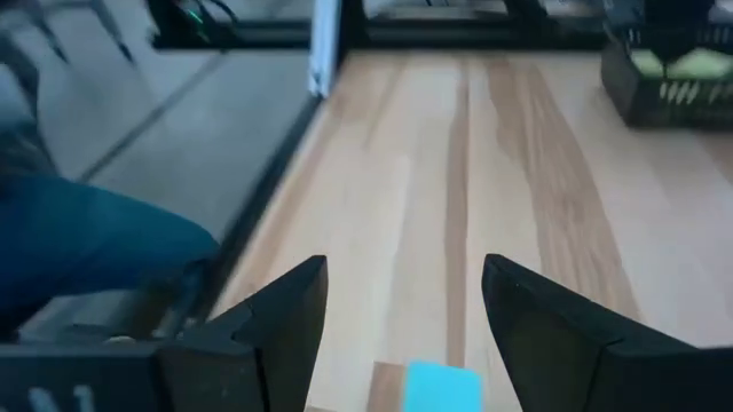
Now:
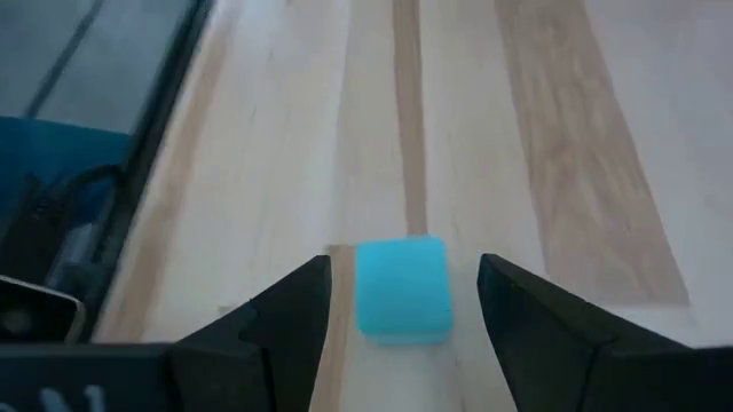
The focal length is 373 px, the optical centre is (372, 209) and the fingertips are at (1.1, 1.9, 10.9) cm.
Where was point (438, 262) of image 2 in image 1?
[473, 388]
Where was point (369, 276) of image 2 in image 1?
[414, 393]
